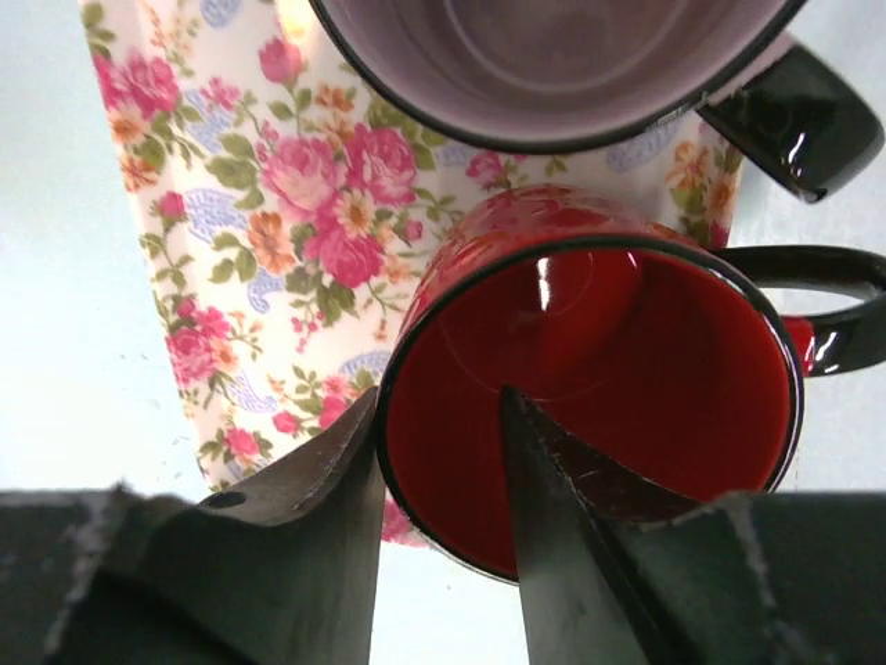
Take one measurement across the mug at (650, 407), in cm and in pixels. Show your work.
True span ≈ 7.9 cm
Edge pixels: (393, 352), (796, 439)
Span in pixels = √((796 − 393)² + (439 − 352)²) = 412 px
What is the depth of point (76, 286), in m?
0.254
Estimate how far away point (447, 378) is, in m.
0.164
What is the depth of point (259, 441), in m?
0.266
